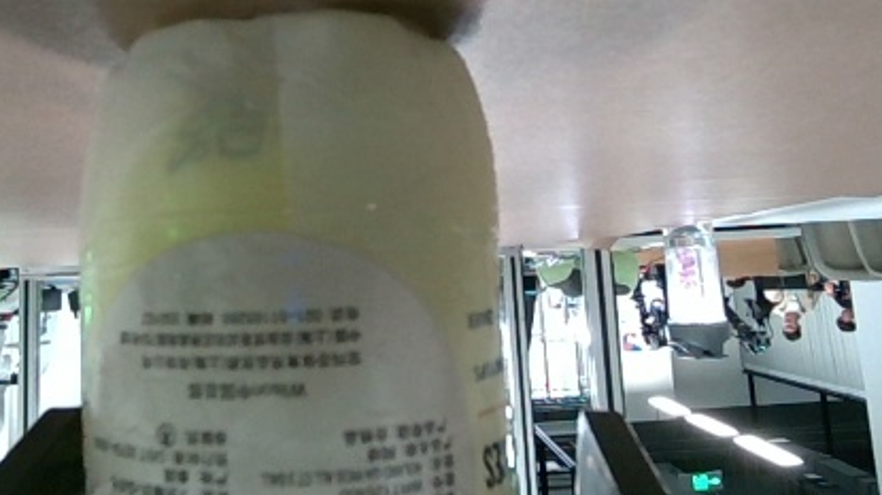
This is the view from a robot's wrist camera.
jaw alignment to the can = 0.3 cm to the left / 4.2 cm up.
